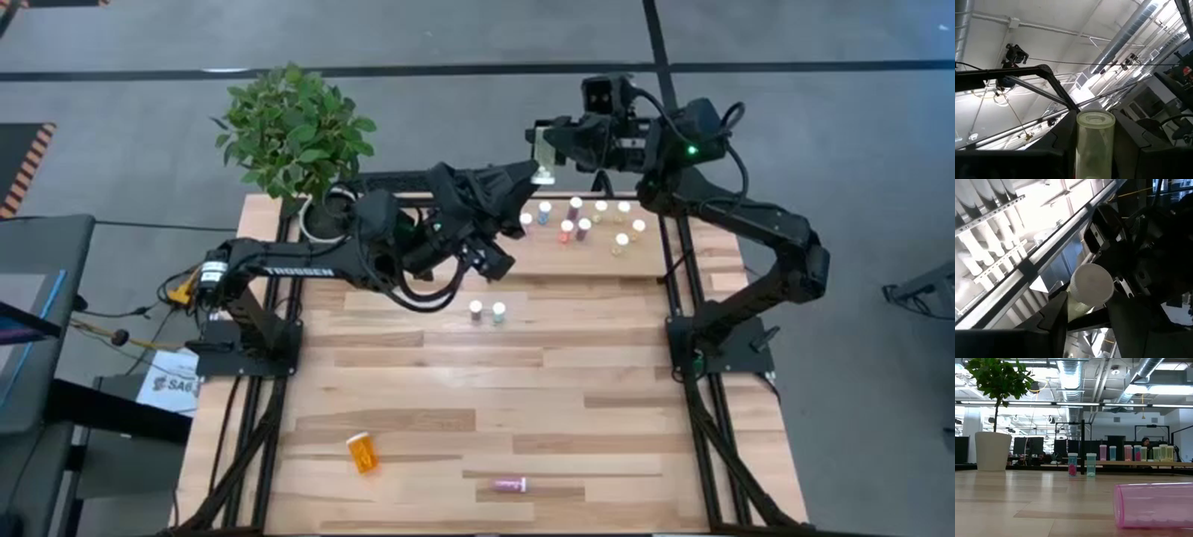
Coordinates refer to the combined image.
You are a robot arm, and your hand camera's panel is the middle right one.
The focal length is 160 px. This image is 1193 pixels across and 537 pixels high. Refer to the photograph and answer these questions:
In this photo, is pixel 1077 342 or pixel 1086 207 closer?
pixel 1086 207

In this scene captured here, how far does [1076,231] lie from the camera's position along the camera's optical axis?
175.0 centimetres

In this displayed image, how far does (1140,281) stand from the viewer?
0.522ft

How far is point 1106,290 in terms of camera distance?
0.313 feet

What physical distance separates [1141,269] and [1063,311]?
10.4cm

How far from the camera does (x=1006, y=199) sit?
131.4 cm

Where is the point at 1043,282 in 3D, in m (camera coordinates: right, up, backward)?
(-0.324, -0.147, -1.732)

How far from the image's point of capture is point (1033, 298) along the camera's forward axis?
7.321 feet

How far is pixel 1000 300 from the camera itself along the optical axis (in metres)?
1.006

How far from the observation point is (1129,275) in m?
0.168

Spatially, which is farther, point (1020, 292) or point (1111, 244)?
point (1020, 292)

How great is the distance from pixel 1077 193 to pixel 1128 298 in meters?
3.275

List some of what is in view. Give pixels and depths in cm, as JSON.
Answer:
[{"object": "white cap", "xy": [1092, 283], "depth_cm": 9.5}]

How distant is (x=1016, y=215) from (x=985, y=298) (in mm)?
859

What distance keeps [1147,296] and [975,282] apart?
5.237ft

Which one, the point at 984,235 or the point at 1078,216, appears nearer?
the point at 984,235

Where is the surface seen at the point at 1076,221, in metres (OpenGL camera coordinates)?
(0.024, 0.512, -1.760)

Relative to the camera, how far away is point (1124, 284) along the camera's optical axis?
17.3cm
